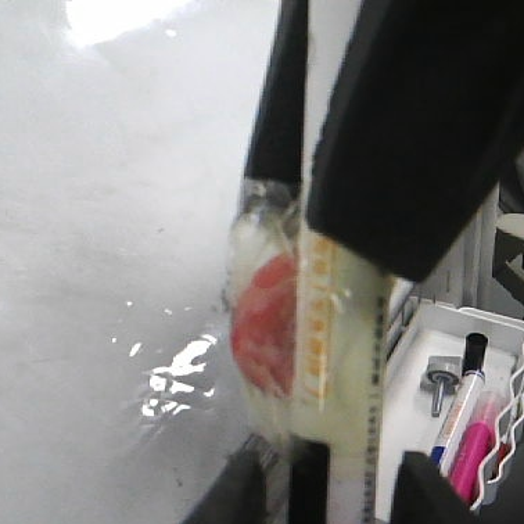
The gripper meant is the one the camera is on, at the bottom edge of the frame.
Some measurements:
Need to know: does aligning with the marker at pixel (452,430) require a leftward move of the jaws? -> no
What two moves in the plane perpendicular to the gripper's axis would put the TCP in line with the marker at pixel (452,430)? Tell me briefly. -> You'd move 3 inches right and 6 inches down.
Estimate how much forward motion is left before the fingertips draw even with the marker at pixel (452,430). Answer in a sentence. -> Counting only the direction the gripper points, the marker at pixel (452,430) is ahead of the jaw tips by 12 inches.
